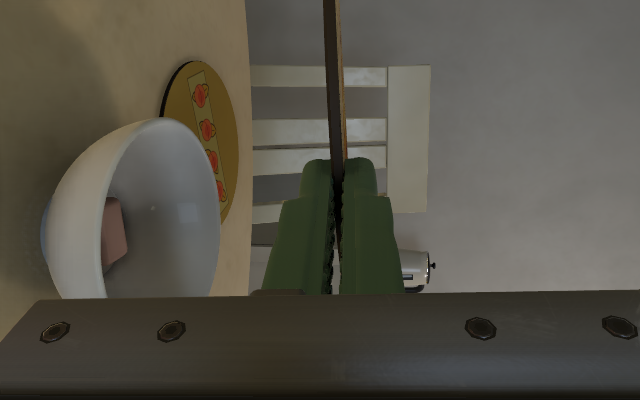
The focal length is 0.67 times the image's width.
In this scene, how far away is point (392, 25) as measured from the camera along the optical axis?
1.601 m

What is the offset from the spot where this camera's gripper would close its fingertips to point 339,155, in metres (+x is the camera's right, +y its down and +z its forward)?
(-0.001, -0.008, -0.020)

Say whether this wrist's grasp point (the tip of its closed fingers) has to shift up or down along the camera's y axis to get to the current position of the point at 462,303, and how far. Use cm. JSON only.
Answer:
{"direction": "down", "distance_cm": 2.4}

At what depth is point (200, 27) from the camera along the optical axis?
0.392 m

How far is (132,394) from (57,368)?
0.045 feet

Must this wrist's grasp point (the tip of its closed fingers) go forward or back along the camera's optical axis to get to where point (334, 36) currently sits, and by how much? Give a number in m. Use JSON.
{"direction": "back", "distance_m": 0.022}

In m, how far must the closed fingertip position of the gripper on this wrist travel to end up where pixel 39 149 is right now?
0.160

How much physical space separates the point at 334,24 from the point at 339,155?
0.140 ft

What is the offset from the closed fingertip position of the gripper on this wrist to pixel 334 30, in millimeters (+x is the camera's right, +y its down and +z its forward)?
(-3, -48, -22)

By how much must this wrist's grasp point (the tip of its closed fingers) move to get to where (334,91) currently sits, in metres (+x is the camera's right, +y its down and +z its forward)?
(-0.003, -0.028, -0.023)

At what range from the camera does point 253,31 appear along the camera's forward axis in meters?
1.696

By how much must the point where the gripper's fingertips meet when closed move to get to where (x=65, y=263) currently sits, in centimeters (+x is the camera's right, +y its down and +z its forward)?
(-11.5, 3.4, 2.0)

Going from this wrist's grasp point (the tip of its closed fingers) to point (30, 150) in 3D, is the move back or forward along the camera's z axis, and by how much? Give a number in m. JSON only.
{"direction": "forward", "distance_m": 0.050}

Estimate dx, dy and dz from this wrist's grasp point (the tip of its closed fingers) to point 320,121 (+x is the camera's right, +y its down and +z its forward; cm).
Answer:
(-0.6, -16.2, 76.9)

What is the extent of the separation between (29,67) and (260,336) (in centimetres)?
21.3

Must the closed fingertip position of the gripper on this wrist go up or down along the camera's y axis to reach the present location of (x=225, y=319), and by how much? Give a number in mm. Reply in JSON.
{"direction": "down", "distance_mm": 27}

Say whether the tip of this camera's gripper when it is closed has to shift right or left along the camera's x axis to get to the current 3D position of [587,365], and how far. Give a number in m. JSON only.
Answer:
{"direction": "right", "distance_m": 0.030}

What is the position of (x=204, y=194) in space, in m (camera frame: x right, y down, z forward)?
(-0.078, -0.004, 0.291)

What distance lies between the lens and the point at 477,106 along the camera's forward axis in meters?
1.624

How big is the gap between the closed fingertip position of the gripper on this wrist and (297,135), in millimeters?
790
